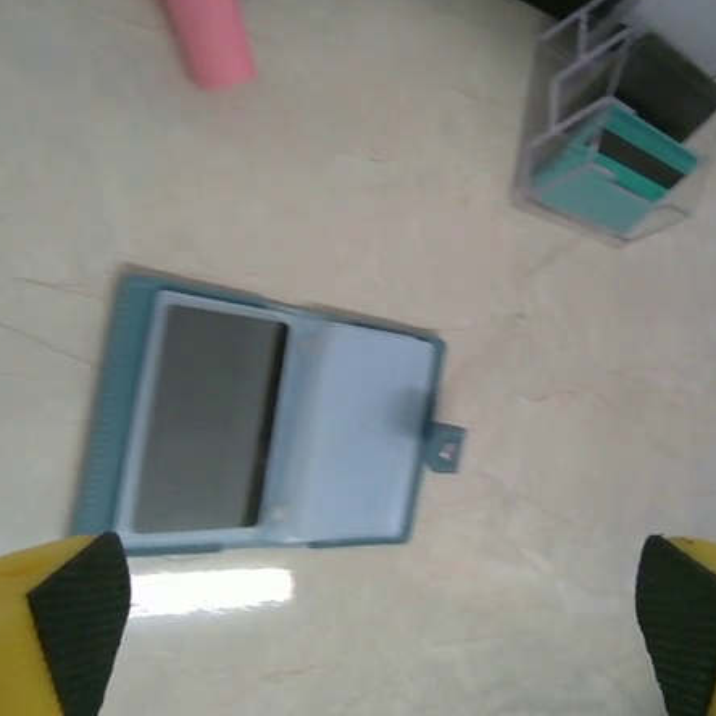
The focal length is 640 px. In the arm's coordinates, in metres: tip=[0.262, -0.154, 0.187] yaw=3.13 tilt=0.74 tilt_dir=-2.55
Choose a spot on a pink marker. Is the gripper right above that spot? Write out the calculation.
Pink marker: at (199, 15)
Where the gripper would land: (99, 410)
Offset right in the picture ≈ 0.031 m
Offset up in the picture ≈ 0.138 m
Picture right, in the arm's axes = (cos(yaw), sin(yaw)) = (cos(3.13), sin(3.13)) = (-1.000, 0.012)
Picture up, in the arm's axes = (-sin(yaw), cos(yaw)) = (-0.012, -1.000)
Move = offset right · picture right + offset up · picture up = 0.031 · (-1.000, 0.012) + 0.138 · (-0.012, -1.000) = (-0.033, -0.138) m
New position = tip + move = (0.262, -0.154) + (-0.033, -0.138) = (0.229, -0.292) m
Distance to move = √((-0.033)² + (-0.138)²) = 0.142 m
Lined up (within 0.02 m)? 0.142 ≥ 0.02, so no
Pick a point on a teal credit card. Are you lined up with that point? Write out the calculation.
Teal credit card: at (610, 165)
Where the gripper would land: (99, 410)
Offset right in the picture ≈ 0.249 m
Offset up in the picture ≈ 0.108 m
Picture right, in the arm's axes = (cos(yaw), sin(yaw)) = (cos(3.13), sin(3.13)) = (-1.000, 0.012)
Picture up, in the arm's axes = (-sin(yaw), cos(yaw)) = (-0.012, -1.000)
Move = offset right · picture right + offset up · picture up = 0.249 · (-1.000, 0.012) + 0.108 · (-0.012, -1.000) = (-0.250, -0.105) m
New position = tip + move = (0.262, -0.154) + (-0.250, -0.105) = (0.012, -0.259) m
Distance to move = √((-0.250)² + (-0.105)²) = 0.271 m
Lined up (within 0.02 m)? 0.271 ≥ 0.02, so no
